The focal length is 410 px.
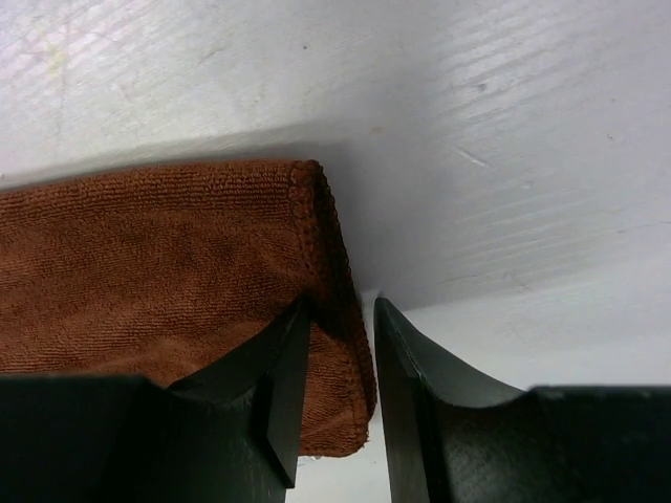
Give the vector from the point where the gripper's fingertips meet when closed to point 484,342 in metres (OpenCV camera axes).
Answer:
(0.055, 0.014, 0.008)

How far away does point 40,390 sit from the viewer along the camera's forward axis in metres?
0.034

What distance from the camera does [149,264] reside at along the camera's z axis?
14.2cm

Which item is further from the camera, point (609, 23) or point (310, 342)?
point (310, 342)

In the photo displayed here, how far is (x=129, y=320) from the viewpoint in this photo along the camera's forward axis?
0.513ft

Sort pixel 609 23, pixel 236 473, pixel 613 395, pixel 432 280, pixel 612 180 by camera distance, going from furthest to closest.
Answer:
1. pixel 432 280
2. pixel 612 180
3. pixel 609 23
4. pixel 236 473
5. pixel 613 395

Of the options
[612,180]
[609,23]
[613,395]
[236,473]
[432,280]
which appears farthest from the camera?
[432,280]

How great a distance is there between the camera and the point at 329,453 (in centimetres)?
19.1

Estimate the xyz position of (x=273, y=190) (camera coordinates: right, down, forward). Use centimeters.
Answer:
(-2.0, -1.9, 11.7)

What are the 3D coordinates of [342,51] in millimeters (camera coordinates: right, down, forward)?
(0, -50, 100)

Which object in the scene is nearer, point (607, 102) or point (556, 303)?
point (607, 102)

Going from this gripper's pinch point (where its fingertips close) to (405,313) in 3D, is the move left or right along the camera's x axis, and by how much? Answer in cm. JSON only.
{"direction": "right", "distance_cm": 2.4}

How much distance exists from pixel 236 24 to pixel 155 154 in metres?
0.045

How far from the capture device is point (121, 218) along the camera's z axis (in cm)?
13.1

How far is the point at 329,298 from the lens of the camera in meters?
0.139

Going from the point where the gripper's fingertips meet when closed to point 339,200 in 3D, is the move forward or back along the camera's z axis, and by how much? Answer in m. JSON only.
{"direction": "back", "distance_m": 0.025}

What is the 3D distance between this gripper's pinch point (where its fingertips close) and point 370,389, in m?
0.042

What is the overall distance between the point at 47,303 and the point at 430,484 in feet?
0.522

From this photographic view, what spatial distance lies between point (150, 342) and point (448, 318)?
0.381 feet

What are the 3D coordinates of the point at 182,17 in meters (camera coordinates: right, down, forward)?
(-0.039, -0.058, 0.098)

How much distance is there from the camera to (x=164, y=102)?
0.110m

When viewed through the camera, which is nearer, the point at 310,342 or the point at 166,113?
the point at 166,113

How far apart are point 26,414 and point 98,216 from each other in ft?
0.378

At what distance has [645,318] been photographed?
14.5cm

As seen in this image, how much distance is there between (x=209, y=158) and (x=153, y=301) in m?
0.062

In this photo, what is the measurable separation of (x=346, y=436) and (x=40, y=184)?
15.2cm

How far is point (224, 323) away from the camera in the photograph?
15.1cm
